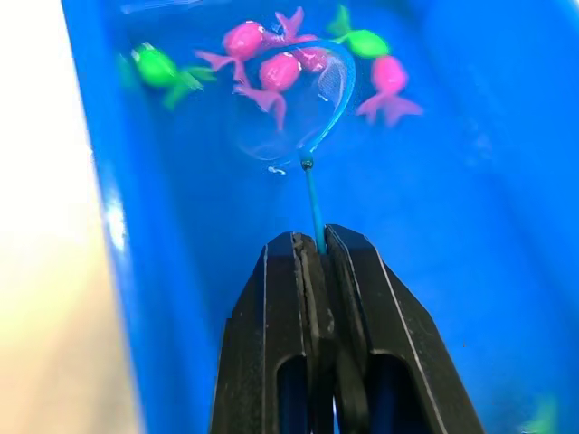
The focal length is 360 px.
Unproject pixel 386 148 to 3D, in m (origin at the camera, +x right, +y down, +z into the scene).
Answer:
(0.047, -0.033, 0.176)

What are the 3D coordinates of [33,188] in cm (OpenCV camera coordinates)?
(-12.7, -1.3, 17.2)

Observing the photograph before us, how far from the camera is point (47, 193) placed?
0.563 ft

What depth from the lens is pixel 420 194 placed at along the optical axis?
173mm

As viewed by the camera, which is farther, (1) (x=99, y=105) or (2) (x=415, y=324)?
(1) (x=99, y=105)

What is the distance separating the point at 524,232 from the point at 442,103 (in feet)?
0.254

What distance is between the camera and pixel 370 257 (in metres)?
0.073

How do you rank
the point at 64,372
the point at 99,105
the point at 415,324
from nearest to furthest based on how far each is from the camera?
the point at 415,324 < the point at 99,105 < the point at 64,372

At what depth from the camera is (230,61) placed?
0.176 metres

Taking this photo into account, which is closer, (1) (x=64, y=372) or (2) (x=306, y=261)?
(2) (x=306, y=261)

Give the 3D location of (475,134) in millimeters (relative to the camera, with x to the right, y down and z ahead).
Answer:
(97, -43, 187)

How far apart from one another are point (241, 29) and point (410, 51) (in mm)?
93

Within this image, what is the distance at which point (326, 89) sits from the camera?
170mm

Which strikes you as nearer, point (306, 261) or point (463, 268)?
point (306, 261)

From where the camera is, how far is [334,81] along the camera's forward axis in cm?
17.0

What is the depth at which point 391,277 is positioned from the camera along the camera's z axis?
69mm

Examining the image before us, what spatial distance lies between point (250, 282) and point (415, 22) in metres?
0.199

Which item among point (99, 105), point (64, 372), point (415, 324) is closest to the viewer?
point (415, 324)

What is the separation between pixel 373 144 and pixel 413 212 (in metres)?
0.039

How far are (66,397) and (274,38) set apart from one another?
0.186 meters

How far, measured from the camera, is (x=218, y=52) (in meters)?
0.177

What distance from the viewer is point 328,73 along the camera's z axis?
0.563 feet

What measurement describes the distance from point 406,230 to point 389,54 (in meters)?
0.096
